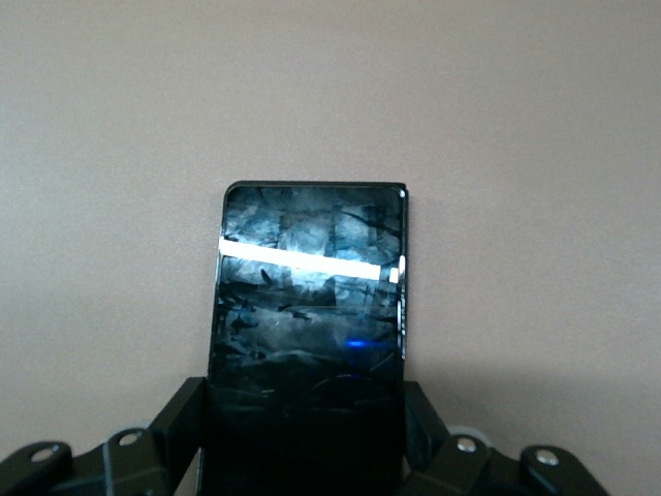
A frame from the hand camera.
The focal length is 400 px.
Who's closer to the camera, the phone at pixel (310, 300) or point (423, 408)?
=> Point (423, 408).
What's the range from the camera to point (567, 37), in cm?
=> Close to 16.8 cm.
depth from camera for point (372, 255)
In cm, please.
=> About 15.2 cm.
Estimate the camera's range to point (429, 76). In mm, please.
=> Close to 170 mm.
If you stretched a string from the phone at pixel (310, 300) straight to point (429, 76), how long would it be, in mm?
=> Close to 107 mm.
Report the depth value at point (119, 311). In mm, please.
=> I'd estimate 166 mm.
